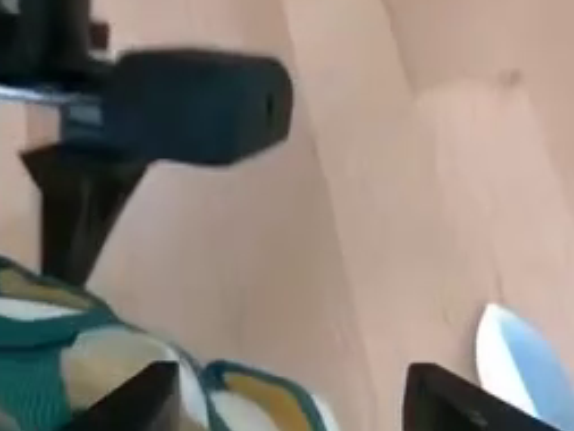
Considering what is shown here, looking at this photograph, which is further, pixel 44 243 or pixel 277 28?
pixel 277 28

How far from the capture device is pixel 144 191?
34.8 cm

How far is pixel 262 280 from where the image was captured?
1.053 ft

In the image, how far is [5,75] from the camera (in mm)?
197

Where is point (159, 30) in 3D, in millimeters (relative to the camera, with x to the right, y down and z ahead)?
(-67, -96, 386)

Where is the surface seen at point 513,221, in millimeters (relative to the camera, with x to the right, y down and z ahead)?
(94, 3, 317)

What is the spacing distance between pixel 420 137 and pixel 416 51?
46 millimetres

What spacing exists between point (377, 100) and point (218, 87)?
16.3 cm

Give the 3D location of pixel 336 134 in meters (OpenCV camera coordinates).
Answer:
(0.022, -0.037, 0.345)

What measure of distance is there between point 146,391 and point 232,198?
25.2 centimetres

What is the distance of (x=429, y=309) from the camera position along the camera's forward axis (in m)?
0.306

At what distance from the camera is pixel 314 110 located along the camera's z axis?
353mm

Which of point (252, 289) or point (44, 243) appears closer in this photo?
point (44, 243)

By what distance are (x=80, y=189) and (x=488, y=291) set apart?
16.9 centimetres

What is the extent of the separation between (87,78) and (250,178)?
0.143m

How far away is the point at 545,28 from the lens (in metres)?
0.353

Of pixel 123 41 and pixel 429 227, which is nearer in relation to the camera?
pixel 429 227

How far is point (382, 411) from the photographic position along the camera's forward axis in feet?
0.955

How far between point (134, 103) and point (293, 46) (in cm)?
17.8

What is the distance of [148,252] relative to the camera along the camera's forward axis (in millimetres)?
334

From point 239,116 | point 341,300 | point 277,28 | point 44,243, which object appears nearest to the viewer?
point 239,116

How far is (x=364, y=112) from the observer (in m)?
0.349

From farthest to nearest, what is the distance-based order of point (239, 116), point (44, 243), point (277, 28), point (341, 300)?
point (277, 28) → point (341, 300) → point (44, 243) → point (239, 116)
